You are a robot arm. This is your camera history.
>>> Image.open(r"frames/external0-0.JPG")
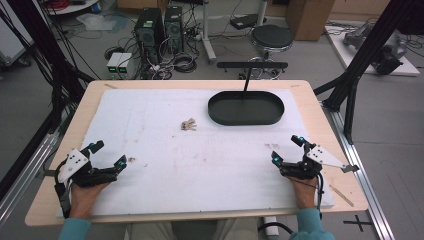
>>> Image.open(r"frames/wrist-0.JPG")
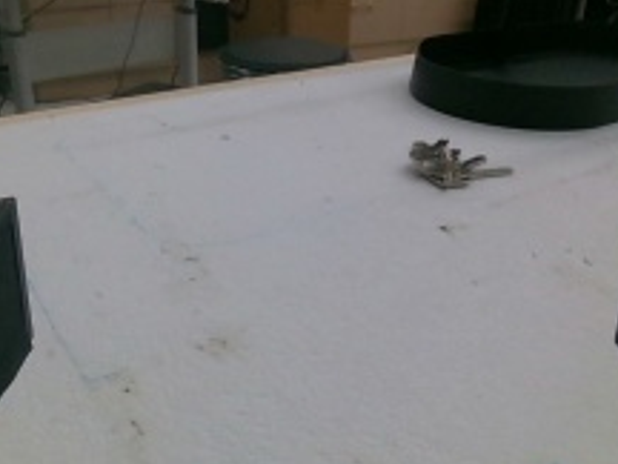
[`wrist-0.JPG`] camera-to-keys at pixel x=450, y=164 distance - 35.1 centimetres
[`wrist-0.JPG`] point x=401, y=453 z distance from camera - 17.5 centimetres
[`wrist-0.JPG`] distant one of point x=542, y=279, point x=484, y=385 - point x=542, y=279
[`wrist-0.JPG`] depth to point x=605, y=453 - 18.0 centimetres
